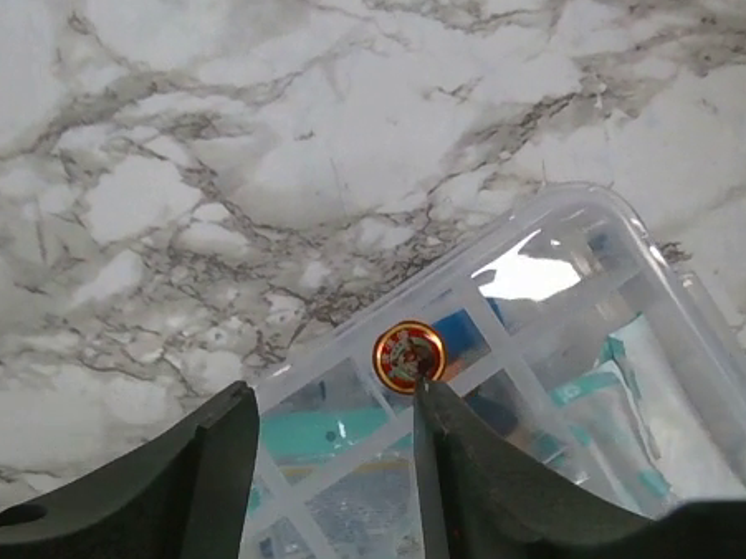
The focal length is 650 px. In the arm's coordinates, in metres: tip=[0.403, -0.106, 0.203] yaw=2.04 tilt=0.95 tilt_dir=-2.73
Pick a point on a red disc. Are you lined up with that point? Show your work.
Red disc: pixel (409, 353)
Going straight down, the gripper lands at: (323, 375)
Error right in the picture ≈ 0.028 m
Error up in the picture ≈ 0.009 m
Picture right, in the arm's axes = (cos(yaw), sin(yaw)) = (cos(2.04), sin(2.04)) = (-0.452, 0.892)
Picture up, in the arm's axes = (-sin(yaw), cos(yaw)) = (-0.892, -0.452)
Move = error right × picture right + error up × picture up = 0.028 × (-0.452, 0.892) + 0.009 × (-0.892, -0.452) = (-0.021, 0.021) m
New position = tip + move = (0.403, -0.106) + (-0.021, 0.021) = (0.382, -0.085) m
Distance to move = √((-0.021)² + 0.021²) = 0.030 m
Lined up (within 0.02 m)? 0.030 ≥ 0.02, so no
